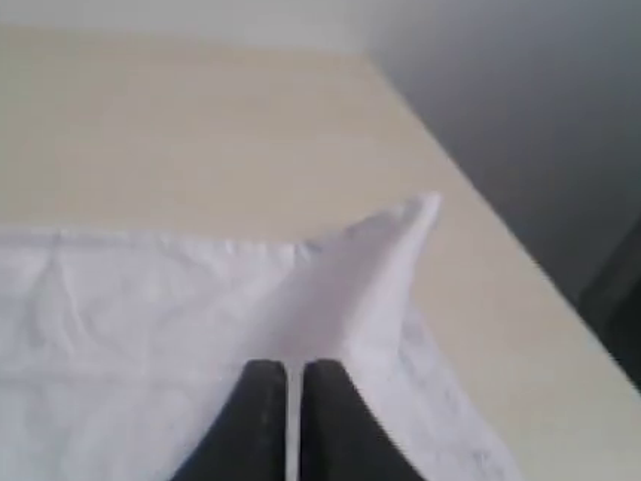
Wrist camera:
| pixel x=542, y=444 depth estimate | 41 cm |
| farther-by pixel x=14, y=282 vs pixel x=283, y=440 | 28 cm |
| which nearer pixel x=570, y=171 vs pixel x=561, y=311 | pixel x=561, y=311 |
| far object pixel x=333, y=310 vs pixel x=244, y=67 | pixel x=244, y=67 |
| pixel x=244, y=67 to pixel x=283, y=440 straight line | 57 cm |
